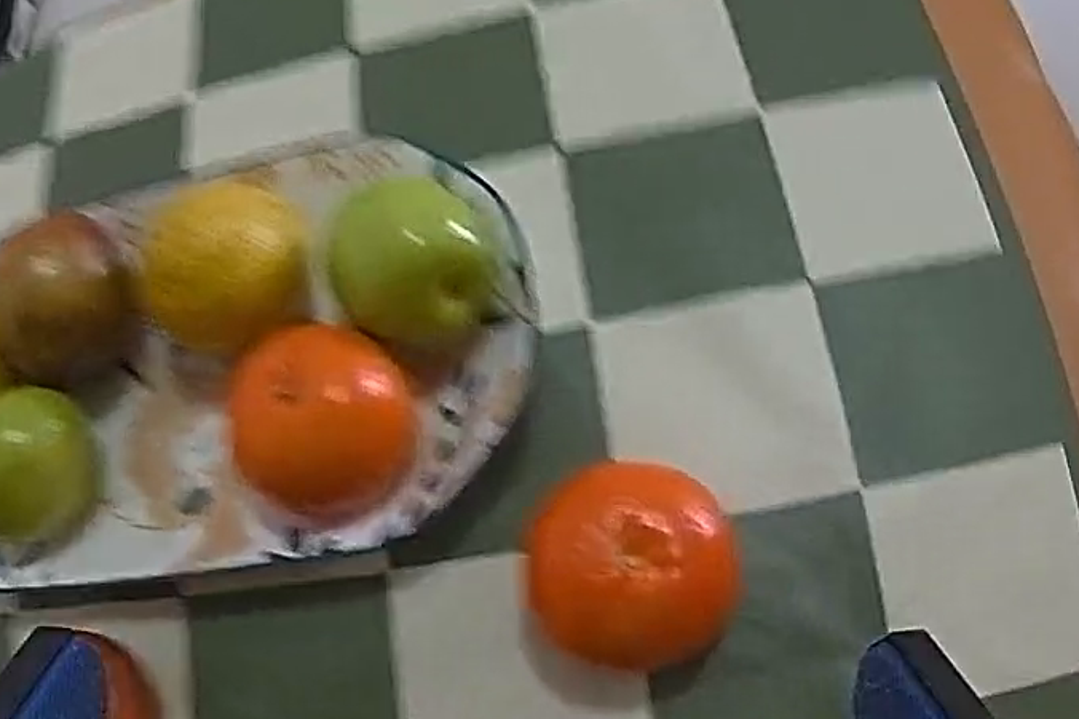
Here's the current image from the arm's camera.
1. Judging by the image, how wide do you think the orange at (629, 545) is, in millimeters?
Just about 61 millimeters.
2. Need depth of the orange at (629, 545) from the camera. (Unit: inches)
10.7 inches, roughly.
